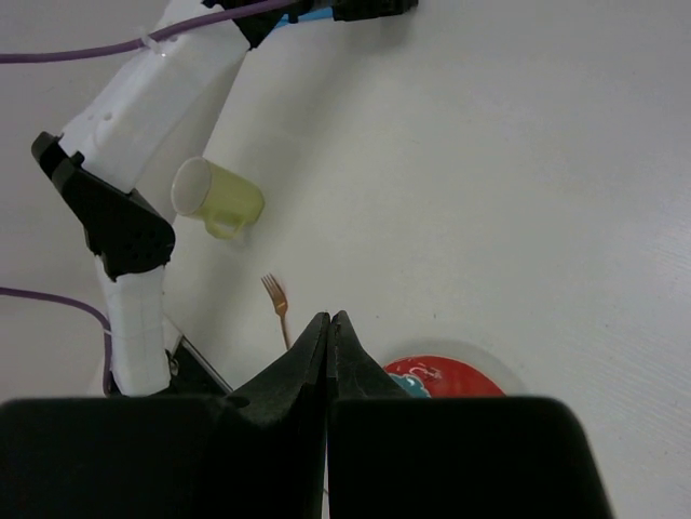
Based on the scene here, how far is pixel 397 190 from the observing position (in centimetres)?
51.8

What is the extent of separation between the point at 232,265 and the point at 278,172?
0.160 metres

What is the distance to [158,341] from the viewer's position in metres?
0.504

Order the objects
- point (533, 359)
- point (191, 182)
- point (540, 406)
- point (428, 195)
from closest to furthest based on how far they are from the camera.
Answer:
1. point (540, 406)
2. point (533, 359)
3. point (428, 195)
4. point (191, 182)

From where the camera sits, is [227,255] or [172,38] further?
[227,255]

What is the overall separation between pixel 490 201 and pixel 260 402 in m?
0.423

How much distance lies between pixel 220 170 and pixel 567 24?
439 millimetres

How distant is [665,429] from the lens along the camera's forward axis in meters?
0.342

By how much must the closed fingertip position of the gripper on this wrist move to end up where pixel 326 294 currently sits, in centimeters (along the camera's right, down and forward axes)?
(-2.2, 2.2, 40.6)

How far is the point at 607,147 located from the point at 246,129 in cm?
52.1

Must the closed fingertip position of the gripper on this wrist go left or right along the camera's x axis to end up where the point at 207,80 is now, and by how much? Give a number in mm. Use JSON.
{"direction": "left", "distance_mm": 118}

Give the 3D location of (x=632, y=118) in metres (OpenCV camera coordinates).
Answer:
(0.262, -0.133, 0.389)

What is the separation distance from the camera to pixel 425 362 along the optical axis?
1.451 ft

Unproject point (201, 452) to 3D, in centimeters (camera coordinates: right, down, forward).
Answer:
(-1.1, 1.4, 3.1)

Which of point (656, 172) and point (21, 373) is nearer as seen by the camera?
point (656, 172)

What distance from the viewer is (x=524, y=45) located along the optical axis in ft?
1.497

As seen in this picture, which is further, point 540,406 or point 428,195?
point 428,195

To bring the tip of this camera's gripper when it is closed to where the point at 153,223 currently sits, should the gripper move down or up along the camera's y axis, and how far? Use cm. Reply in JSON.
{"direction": "up", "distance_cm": 5.7}

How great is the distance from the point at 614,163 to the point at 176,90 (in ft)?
1.311

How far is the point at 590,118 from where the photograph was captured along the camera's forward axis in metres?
0.409

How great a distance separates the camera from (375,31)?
576mm

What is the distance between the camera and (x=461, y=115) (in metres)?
0.485

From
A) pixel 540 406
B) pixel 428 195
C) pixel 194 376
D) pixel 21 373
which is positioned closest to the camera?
pixel 540 406

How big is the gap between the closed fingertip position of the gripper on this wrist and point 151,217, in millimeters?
316

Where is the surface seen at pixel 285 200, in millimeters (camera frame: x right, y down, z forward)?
(-90, -91, 623)

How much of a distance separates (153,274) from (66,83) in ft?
1.172

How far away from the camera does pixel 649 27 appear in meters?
0.393
